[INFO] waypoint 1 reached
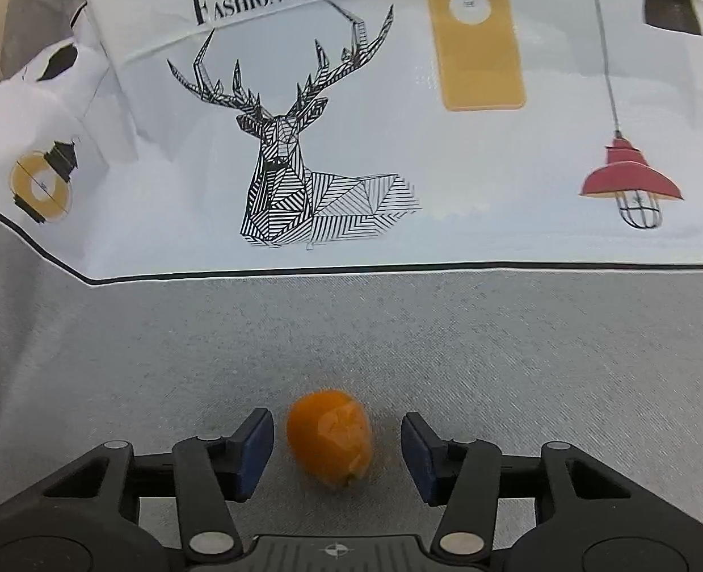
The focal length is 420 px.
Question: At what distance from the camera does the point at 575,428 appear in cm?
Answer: Approximately 15.9 cm.

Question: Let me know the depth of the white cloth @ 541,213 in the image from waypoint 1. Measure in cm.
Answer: The depth is 24.3 cm.

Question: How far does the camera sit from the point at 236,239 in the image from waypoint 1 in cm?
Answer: Around 28.9 cm.

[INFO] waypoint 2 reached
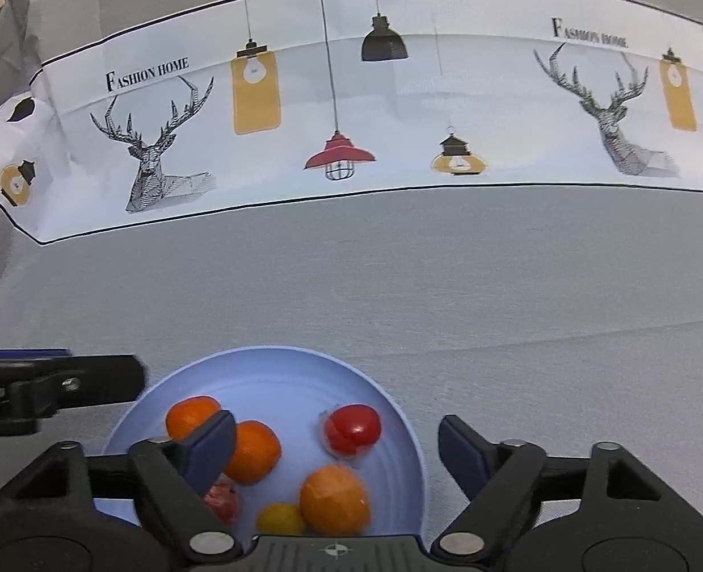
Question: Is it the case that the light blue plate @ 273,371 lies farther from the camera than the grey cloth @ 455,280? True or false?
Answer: False.

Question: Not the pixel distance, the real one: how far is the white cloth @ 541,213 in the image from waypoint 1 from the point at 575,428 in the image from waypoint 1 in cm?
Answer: roughly 13.7 cm

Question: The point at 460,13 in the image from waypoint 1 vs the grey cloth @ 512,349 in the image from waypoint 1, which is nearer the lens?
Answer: Closer: the grey cloth @ 512,349 in the image from waypoint 1

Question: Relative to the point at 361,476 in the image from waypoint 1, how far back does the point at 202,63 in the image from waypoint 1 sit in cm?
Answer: About 15.1 cm further away.

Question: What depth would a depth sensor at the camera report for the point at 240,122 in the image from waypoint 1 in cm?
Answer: Depth: 32.3 cm.

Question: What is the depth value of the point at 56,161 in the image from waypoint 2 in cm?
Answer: About 50.9 cm from the camera.

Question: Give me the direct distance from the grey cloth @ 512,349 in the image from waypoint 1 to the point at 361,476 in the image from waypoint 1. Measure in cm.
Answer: About 9.3 cm.

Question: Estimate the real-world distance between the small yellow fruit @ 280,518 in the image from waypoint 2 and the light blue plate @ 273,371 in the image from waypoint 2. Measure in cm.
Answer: Just about 10.1 cm.

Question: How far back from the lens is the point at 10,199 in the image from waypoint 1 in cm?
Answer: I'd estimate 24.0 cm.

